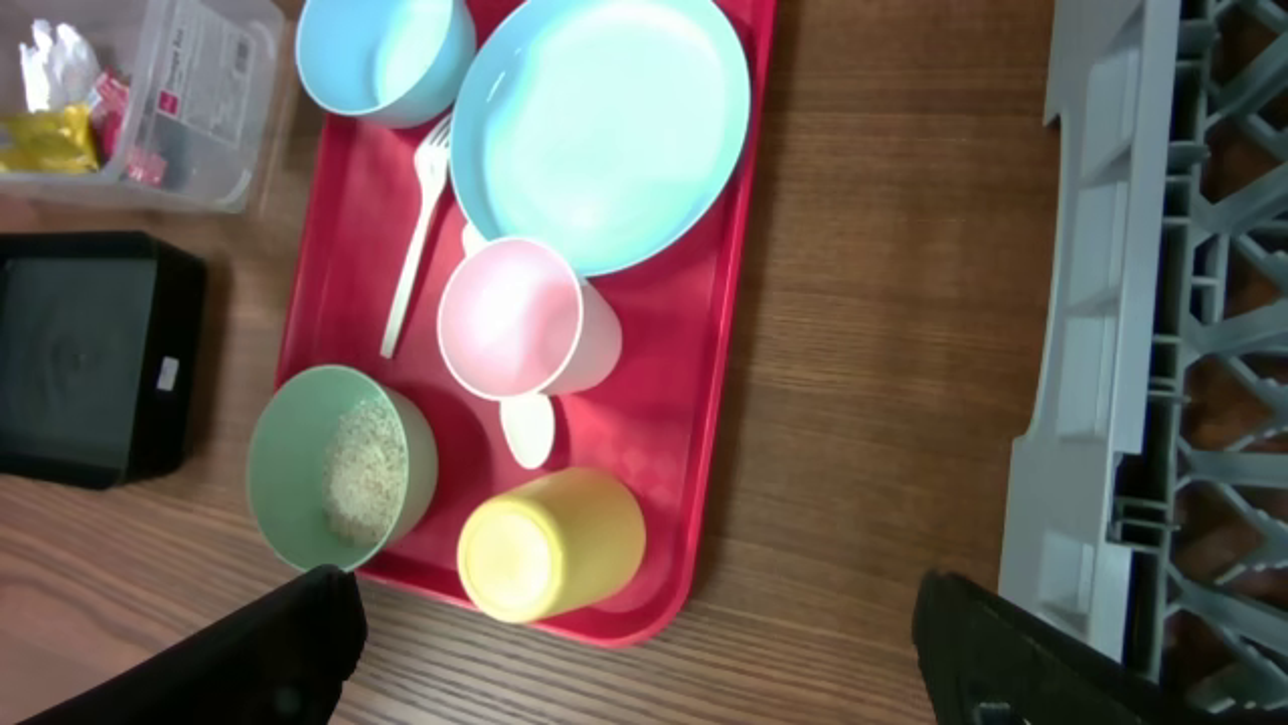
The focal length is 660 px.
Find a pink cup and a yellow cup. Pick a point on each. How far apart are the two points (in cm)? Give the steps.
Pink cup: pixel (530, 329), depth: about 36.1 cm
Yellow cup: pixel (552, 536), depth: about 28.4 cm
Offset across the image: about 9.7 cm
Depth offset = 36.1 - 28.4 = 7.7 cm
Distance = sqrt(offset across the image^2 + depth offset^2) = sqrt(9.7^2 + 7.7^2) = 12.4 cm
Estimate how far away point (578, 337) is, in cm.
29.3
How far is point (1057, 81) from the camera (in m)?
0.301
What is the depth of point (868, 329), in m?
0.334
